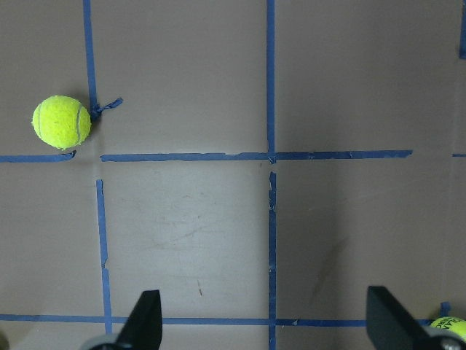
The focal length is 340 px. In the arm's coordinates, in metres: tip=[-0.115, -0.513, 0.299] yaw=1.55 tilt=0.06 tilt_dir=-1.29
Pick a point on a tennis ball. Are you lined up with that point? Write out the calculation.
Tennis ball: pixel (60, 118)
Where the gripper would land: (255, 190)
Gap right in the image ≈ -0.234 m
Gap up in the image ≈ 0.098 m
Image right, in the arm's axes = (cos(yaw), sin(yaw)) = (cos(1.55), sin(1.55)) = (0.021, 1.000)
Image up, in the arm's axes = (-sin(yaw), cos(yaw)) = (-1.000, 0.021)
Move = gap right * image right + gap up * image up = -0.234 * (0.021, 1.000) + 0.098 * (-1.000, 0.021) = (-0.103, -0.232) m
Goal = tip + move = (-0.115, -0.513) + (-0.103, -0.232) = (-0.218, -0.745) m
Distance to move = sqrt((-0.103)^2 + (-0.232)^2) = 0.254 m
Lined up (within 0.02 m)? 0.254 >= 0.02, so no
